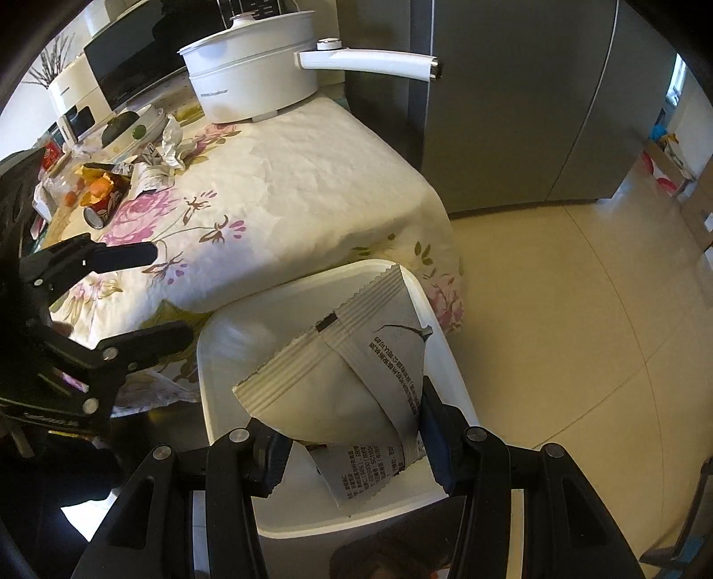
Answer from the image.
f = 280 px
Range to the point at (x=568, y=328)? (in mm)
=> About 480 millimeters
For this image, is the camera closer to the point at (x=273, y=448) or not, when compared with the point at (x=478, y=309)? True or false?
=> True
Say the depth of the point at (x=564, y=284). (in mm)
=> About 524 millimeters
